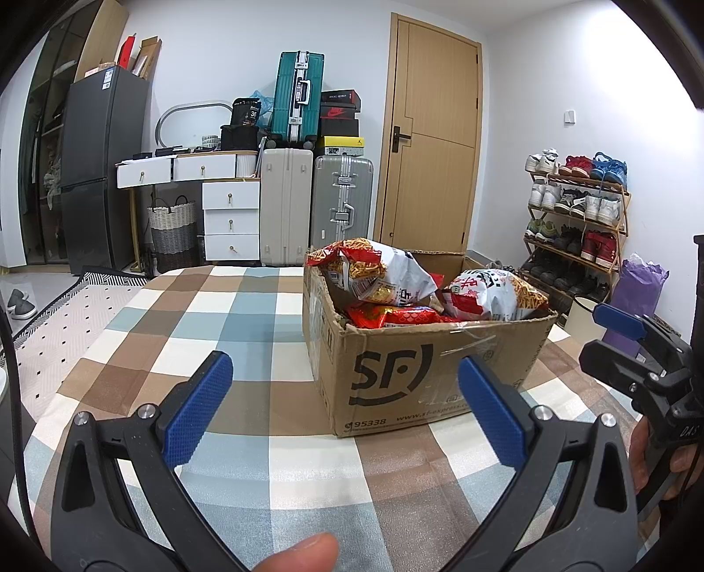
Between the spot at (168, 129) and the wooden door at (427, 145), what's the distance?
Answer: 2.976 m
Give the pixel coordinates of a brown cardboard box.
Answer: (423, 370)
